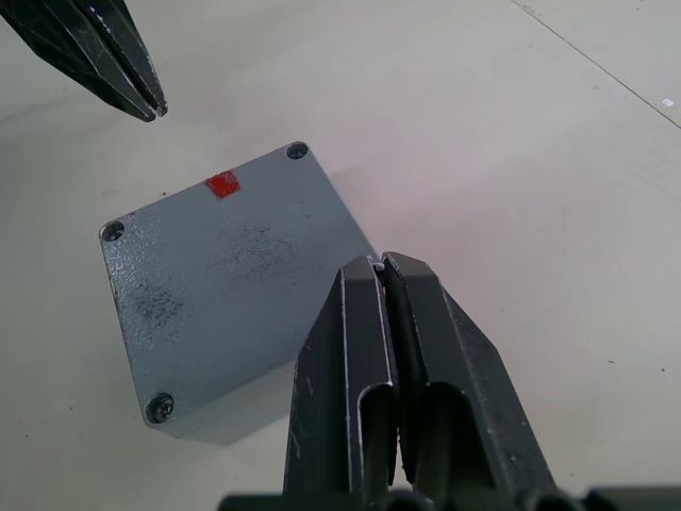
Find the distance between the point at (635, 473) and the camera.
In this image, the depth of the point at (635, 473) is roughly 127 millimetres.
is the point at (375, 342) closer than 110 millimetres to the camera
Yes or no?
Yes
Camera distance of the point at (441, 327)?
The photo places the point at (441, 327) at a depth of 67 millimetres.
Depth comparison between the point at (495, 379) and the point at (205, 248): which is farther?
Measured from the camera, the farther of the point at (495, 379) and the point at (205, 248) is the point at (205, 248).
